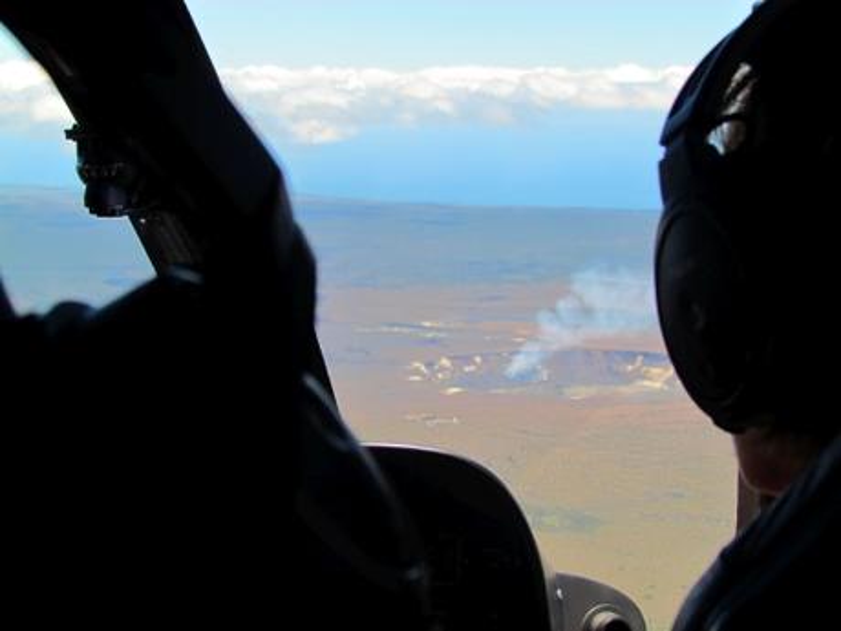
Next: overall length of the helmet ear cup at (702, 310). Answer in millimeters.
I'd put the helmet ear cup at (702, 310) at 100 millimetres.
